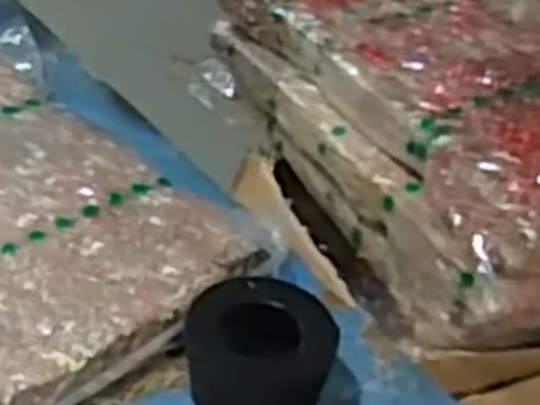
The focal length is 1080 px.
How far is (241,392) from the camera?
88.2cm

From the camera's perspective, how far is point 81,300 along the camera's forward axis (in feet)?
2.986

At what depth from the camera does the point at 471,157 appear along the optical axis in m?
1.011

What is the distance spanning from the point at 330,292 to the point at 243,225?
0.335 feet

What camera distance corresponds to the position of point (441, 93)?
3.610 feet

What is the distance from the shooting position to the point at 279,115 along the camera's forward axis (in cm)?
124.0

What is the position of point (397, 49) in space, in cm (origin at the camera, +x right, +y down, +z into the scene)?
(13.0, -16.0, 117.5)

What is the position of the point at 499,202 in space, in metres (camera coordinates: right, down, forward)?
(0.191, -0.001, 0.978)

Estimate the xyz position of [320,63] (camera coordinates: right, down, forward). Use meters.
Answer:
(0.052, -0.148, 1.177)

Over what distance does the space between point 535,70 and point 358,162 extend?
20.0cm

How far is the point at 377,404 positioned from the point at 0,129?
476 millimetres

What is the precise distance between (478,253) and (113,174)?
351 mm

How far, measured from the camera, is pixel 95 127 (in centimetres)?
113.4

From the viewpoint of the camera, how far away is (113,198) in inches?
40.52

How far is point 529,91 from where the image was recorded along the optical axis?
3.674 ft

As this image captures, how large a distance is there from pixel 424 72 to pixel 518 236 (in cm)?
23.9

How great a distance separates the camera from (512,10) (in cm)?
125.0
